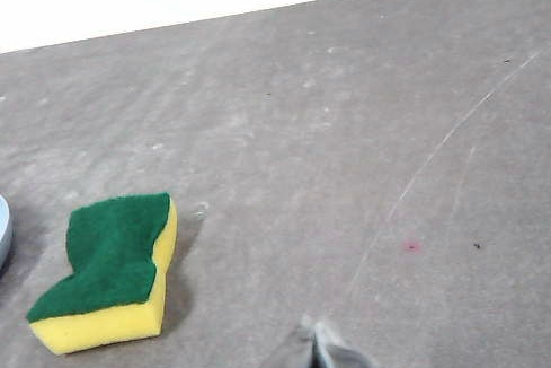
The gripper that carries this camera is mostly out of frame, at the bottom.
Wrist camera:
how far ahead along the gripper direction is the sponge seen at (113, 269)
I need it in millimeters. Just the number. 153
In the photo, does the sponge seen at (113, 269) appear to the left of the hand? Yes
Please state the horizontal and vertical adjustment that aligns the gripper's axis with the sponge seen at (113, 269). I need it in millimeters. left by 113, then down by 48
